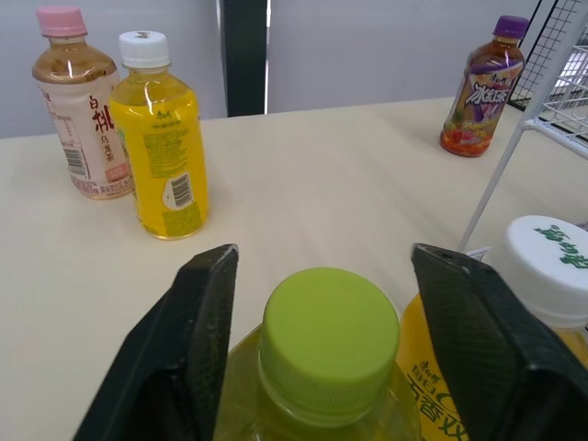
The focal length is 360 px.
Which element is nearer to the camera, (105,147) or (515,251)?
(515,251)

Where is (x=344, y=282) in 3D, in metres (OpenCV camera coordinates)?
(0.011, 0.013, 0.082)

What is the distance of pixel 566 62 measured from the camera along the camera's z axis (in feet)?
0.492

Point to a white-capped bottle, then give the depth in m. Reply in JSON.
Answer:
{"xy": [551, 277], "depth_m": 0.090}

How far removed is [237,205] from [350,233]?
0.364 ft

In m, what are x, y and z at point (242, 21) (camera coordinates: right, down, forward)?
(-0.084, -0.321, 0.574)

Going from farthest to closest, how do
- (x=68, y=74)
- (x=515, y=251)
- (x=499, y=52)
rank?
(x=499, y=52) > (x=68, y=74) > (x=515, y=251)

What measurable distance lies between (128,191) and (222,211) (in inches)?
3.71

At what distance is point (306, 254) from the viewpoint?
30.8cm

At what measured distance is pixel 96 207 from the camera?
332mm

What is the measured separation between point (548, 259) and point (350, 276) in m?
0.054

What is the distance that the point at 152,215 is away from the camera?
0.289 m

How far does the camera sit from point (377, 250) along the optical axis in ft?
1.043

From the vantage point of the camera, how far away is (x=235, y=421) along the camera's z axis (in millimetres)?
87

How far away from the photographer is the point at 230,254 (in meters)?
0.095

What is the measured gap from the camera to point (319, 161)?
0.426 meters

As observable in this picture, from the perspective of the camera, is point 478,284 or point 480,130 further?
point 480,130

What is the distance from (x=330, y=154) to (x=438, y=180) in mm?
129
